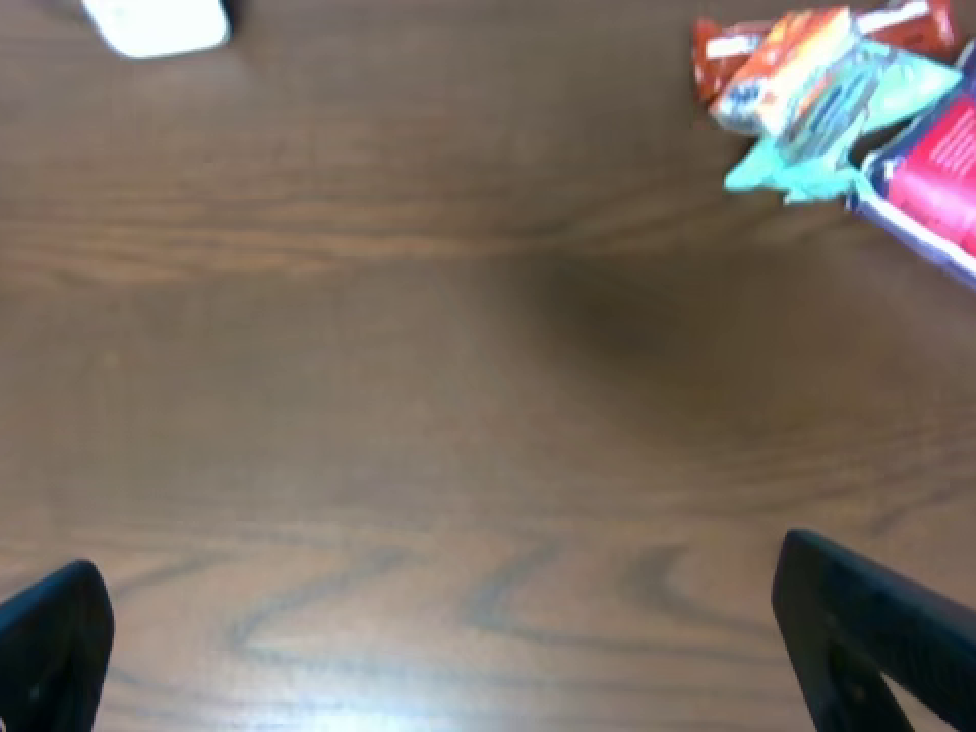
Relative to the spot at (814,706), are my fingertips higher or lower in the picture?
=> The fingertips are higher in the picture.
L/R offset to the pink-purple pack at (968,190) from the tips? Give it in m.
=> Maybe 0.292 metres right.
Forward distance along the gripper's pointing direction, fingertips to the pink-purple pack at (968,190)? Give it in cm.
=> I'd say 28.9 centimetres.
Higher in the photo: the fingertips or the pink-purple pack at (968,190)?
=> The pink-purple pack at (968,190) is higher in the photo.
